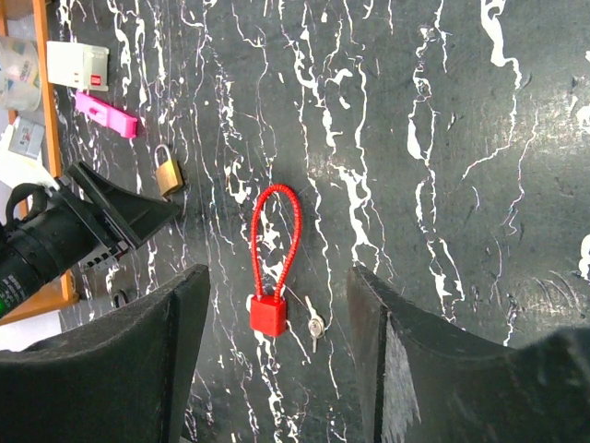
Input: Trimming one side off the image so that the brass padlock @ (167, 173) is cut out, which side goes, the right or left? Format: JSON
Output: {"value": "left"}
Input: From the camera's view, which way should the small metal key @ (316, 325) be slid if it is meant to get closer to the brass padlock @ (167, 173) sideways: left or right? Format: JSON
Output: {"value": "left"}
